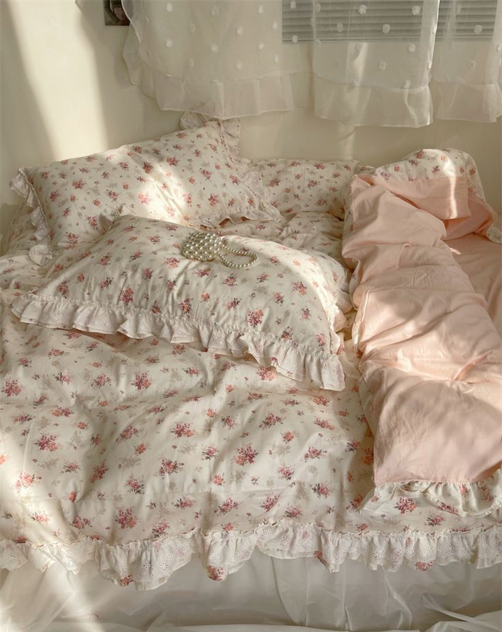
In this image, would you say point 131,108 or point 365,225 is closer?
point 365,225

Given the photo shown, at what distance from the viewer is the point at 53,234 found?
1.54 metres

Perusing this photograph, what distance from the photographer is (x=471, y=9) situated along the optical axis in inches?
63.0

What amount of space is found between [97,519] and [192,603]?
0.33 m

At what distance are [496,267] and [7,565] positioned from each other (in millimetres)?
1321

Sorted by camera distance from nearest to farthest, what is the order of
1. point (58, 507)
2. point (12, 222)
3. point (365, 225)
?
point (58, 507), point (365, 225), point (12, 222)

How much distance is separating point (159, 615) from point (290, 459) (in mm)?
472

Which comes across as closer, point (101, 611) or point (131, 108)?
point (101, 611)

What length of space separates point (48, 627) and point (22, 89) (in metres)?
1.52

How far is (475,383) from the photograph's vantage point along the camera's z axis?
1062 mm

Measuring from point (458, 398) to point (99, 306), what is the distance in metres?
0.73

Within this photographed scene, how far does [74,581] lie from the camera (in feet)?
3.59

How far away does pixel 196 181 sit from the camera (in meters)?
1.71

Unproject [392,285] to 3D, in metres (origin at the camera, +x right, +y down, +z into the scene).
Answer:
(0.33, -0.07, 1.35)

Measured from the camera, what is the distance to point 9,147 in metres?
1.83

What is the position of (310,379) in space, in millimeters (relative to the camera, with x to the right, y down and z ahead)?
(114, 122, 1093)

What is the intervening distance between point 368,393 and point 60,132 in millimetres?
1414

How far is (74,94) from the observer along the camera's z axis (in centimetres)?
188

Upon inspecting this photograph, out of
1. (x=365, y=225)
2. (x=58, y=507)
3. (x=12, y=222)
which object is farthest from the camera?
(x=12, y=222)

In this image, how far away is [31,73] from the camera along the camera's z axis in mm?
1794

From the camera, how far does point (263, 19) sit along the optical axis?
1711 mm

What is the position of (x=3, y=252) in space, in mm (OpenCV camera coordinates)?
(-785, -202, 1807)
